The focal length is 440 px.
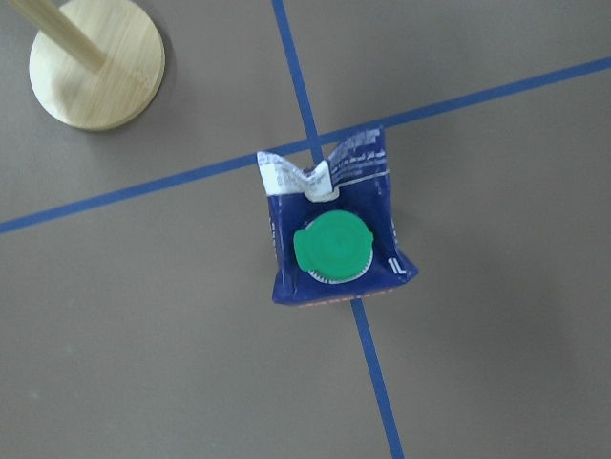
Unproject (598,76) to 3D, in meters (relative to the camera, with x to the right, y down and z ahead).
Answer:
(0.260, -0.138, 0.393)

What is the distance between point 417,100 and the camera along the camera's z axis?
402 millimetres

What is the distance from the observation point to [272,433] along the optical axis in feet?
1.263

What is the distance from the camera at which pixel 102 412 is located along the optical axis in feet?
1.297

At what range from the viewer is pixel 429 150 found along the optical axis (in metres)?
0.397

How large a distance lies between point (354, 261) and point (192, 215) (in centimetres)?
24.3

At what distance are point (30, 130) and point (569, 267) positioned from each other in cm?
50.7

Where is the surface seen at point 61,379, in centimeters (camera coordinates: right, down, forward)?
(-22.1, 13.3, 40.0)

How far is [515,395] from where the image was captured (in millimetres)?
375

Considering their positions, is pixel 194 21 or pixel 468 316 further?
pixel 194 21

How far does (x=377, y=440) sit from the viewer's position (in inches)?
14.93

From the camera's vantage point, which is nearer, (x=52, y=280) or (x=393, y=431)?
(x=393, y=431)

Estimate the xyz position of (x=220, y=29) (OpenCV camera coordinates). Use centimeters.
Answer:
(-8.1, -19.1, 41.8)

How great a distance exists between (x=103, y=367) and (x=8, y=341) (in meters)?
0.094

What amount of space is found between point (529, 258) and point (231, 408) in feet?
0.951

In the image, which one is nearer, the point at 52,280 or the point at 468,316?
the point at 468,316

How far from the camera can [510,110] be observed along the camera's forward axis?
396 mm

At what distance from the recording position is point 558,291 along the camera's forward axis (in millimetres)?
380

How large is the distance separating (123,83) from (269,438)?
0.343 metres

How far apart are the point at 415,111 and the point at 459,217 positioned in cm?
10.3

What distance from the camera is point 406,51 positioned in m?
0.406
